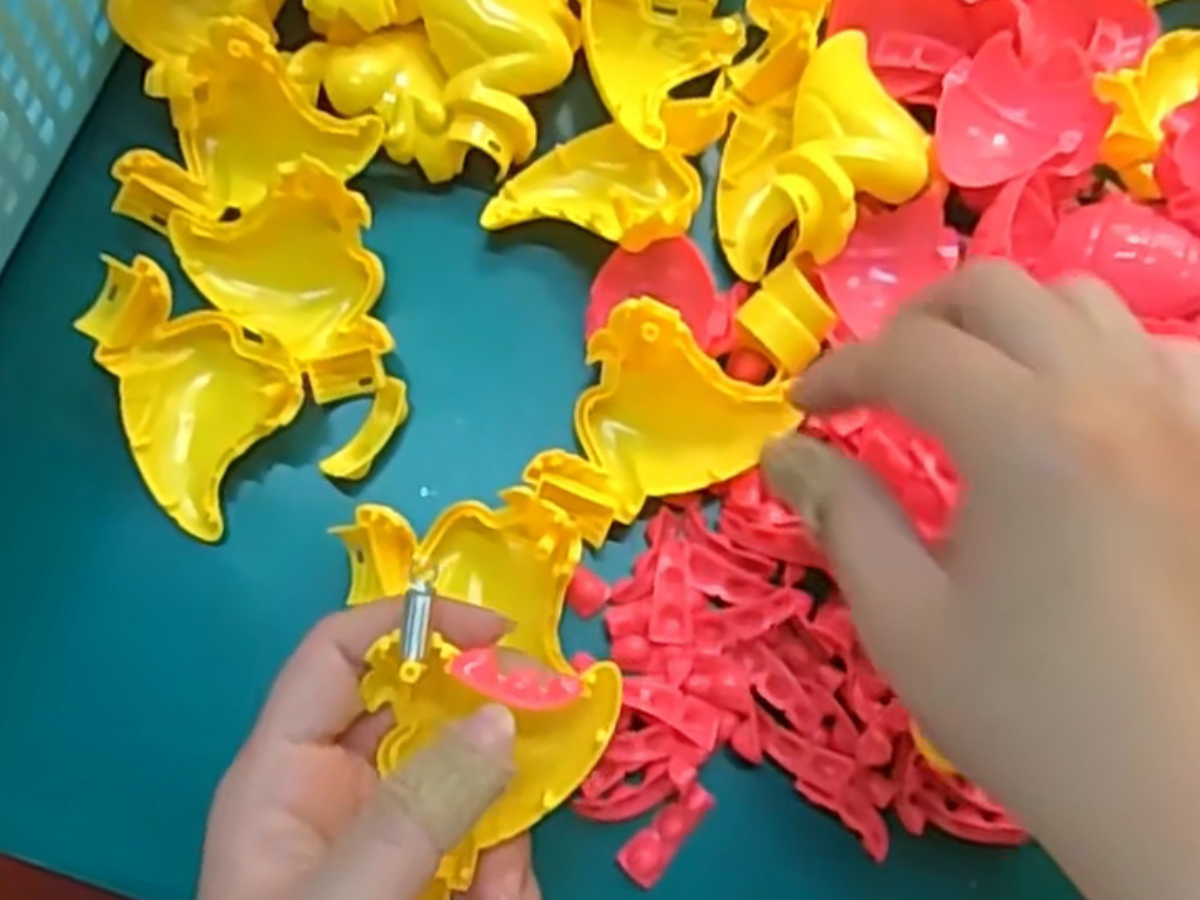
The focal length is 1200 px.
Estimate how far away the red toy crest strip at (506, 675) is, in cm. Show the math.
Edges: (451, 658), (570, 703)
Actual span ≈ 2.9 cm
Span in the image = √((570 - 451)² + (703 - 658)²) = 127 px
Depth = focal length · actual span / span in the image = 1200 · 2.9 / 127 = 27.4 cm
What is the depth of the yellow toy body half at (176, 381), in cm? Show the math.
Edges: (103, 259), (304, 394)
Actual span ≈ 6.8 cm
Span in the image = √((304 - 103)² + (394 - 259)²) = 242 px
Depth = focal length · actual span / span in the image = 1200 · 6.8 / 242 = 33.7 cm
